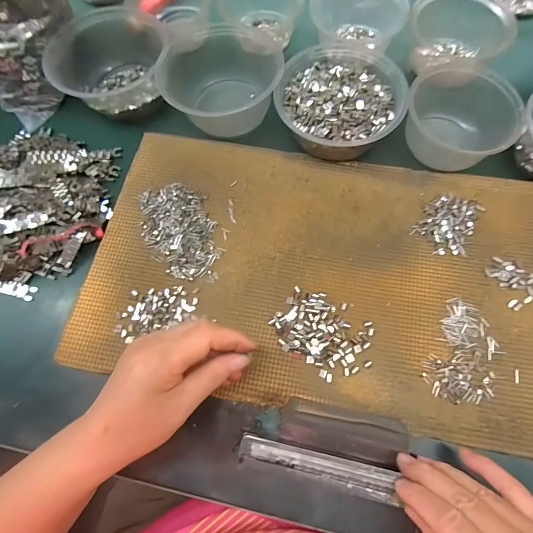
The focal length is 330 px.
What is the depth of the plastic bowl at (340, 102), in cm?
37.1
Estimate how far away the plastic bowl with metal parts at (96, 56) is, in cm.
39.9
